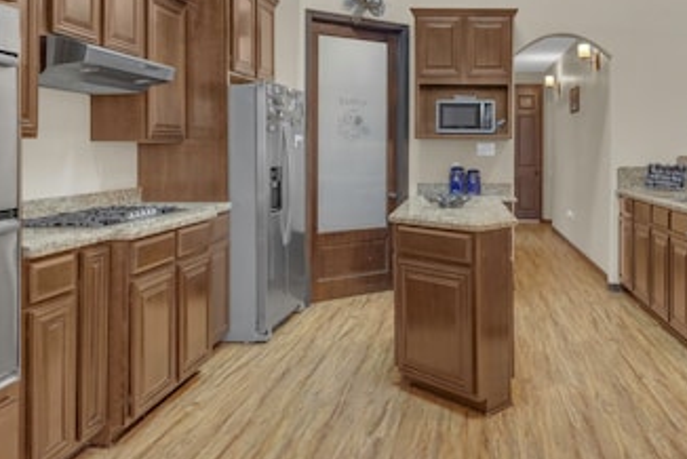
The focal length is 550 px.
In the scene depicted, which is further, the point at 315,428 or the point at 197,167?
the point at 197,167

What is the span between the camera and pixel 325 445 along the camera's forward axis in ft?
8.76

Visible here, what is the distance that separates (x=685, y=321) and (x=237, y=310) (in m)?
2.94

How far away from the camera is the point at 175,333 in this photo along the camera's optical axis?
3.21 metres

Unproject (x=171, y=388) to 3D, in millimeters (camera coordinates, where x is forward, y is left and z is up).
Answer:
(3217, 809, -772)

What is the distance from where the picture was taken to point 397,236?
2.97 m

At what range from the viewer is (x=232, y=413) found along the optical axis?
10.1 feet

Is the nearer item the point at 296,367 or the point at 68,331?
the point at 68,331

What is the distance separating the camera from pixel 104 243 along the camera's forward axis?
270cm

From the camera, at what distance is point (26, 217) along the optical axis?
310 cm

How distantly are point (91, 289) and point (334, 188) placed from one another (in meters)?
2.44

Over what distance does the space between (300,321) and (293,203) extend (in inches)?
34.8

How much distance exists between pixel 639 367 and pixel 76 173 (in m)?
3.40

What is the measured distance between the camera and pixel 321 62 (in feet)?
15.3

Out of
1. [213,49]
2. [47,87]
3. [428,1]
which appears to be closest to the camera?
[47,87]

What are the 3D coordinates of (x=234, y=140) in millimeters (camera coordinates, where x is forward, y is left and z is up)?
(3833, 668, 611)

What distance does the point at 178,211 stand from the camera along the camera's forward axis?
345cm

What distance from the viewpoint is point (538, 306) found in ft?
14.6

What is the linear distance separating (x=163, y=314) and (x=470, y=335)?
152cm

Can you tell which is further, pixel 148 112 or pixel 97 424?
pixel 148 112

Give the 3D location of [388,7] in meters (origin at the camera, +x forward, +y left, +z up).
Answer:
(4.78, -0.41, 2.00)

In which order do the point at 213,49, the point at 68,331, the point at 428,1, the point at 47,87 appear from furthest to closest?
the point at 428,1
the point at 213,49
the point at 47,87
the point at 68,331

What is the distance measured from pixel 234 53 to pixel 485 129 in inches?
82.2
